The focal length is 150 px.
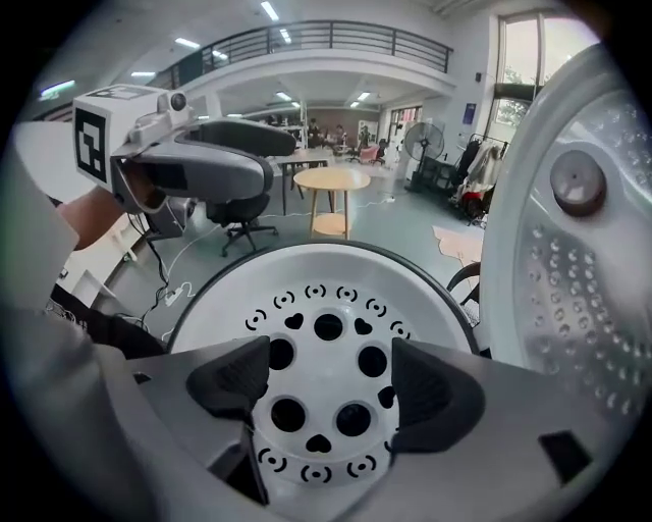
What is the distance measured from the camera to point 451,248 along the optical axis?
2283 mm

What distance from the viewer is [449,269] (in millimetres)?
1952

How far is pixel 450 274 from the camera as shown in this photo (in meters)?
1.888

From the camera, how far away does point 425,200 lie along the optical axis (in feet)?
12.030

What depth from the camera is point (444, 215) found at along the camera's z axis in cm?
310.8

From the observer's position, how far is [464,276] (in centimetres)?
81.6

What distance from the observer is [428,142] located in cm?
327.9

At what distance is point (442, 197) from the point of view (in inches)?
155.14

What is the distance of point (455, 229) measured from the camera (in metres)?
2.686
